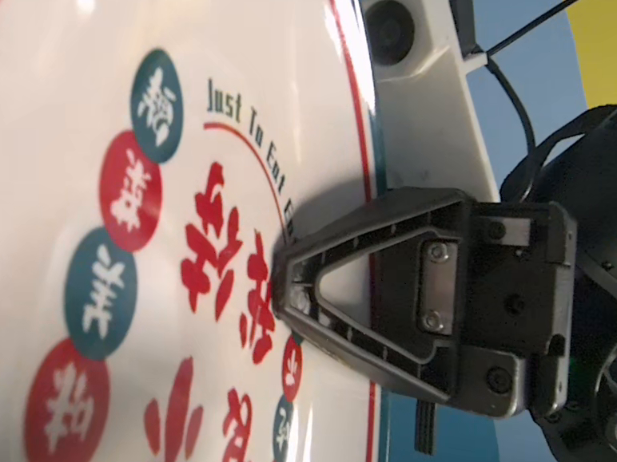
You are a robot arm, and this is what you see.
What distance is pixel x=491, y=2 from the camera at? 23.7 in
Let me know the depth of pixel x=343, y=431. 7.5 in
Which has the larger depth value, pixel x=376, y=138 or pixel x=121, y=363? pixel x=376, y=138
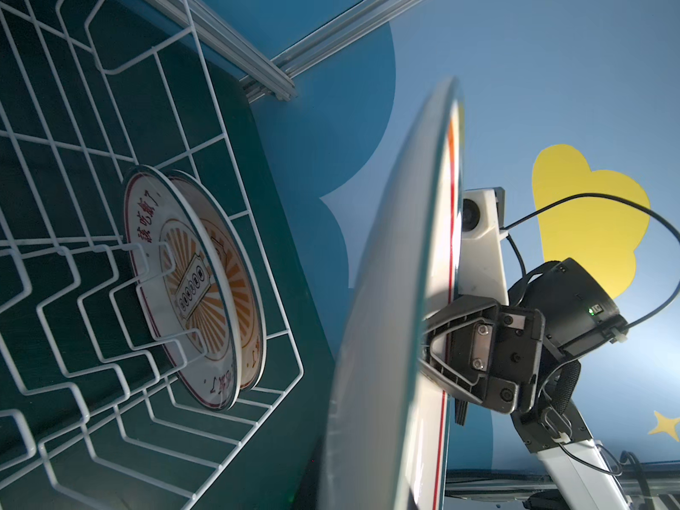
What distance is pixel x=485, y=212 from the camera at? 7.7 in
Let me know the depth of pixel x=670, y=153. 19.3 in
Which has the larger depth value, pixel x=24, y=94 or pixel x=517, y=399? pixel x=24, y=94
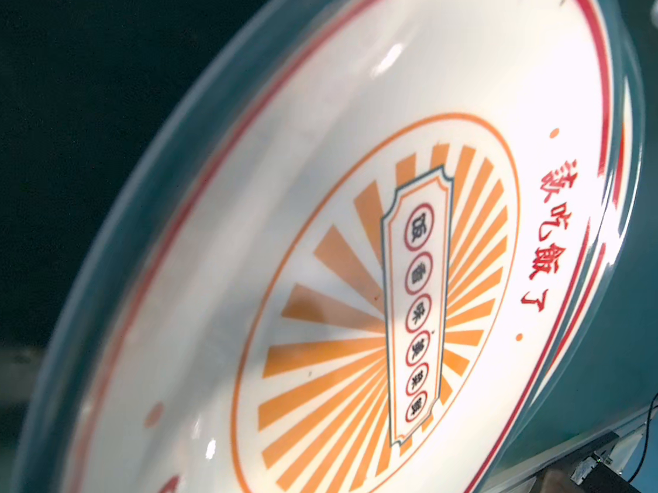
What distance is pixel x=350, y=403 from the camera at? 5.4 in
Let me know the depth of pixel x=71, y=249. 3.6 in
Which has the larger depth value, pixel x=364, y=450 or pixel x=571, y=401? pixel x=571, y=401
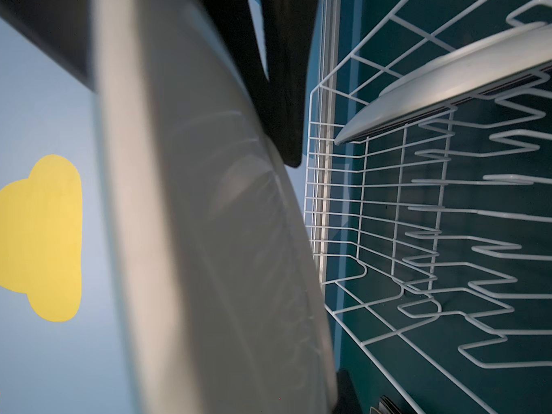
What distance is pixel x=0, y=233 from the camera at? 18.8 in
Let me know the depth of pixel x=105, y=305. 19.8 in
Which has the larger depth value, pixel x=364, y=131 or pixel x=331, y=193? pixel x=331, y=193
